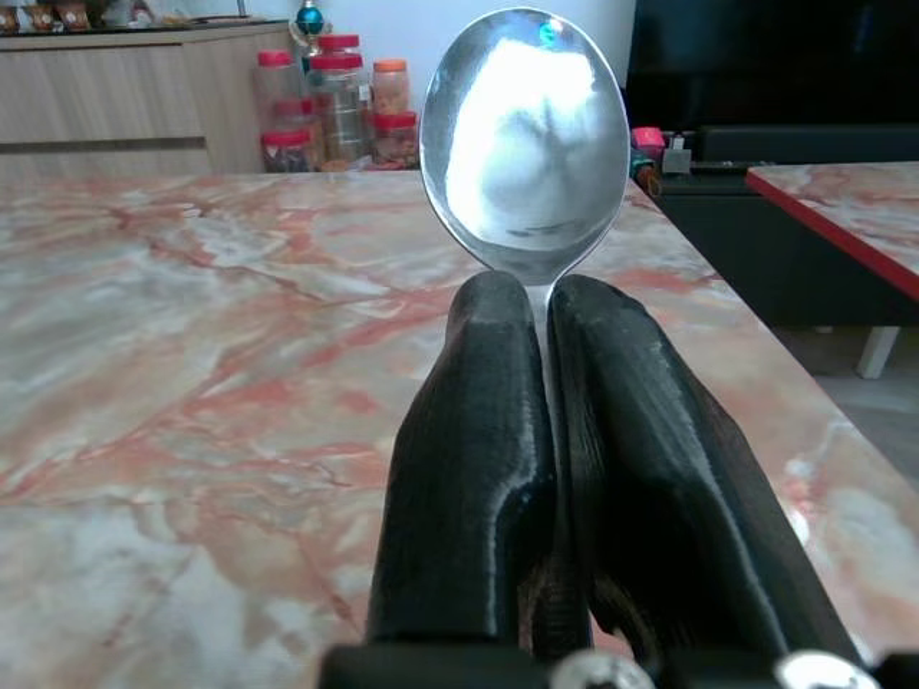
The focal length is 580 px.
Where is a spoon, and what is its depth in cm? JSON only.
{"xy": [524, 128], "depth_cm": 11.4}
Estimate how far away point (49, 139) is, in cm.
109.2
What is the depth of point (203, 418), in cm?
31.9
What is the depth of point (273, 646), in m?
0.204
